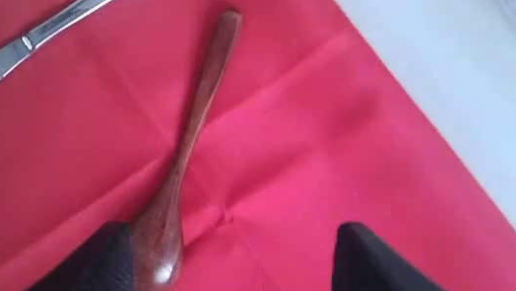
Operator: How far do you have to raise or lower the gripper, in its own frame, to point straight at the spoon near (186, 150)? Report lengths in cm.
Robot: Down by 4 centimeters
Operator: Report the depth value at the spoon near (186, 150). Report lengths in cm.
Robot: 28 centimeters
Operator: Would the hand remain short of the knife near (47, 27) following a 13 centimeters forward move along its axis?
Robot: Yes
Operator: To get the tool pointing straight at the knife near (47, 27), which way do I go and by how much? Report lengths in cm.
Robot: Left by 11 centimeters / up by 3 centimeters
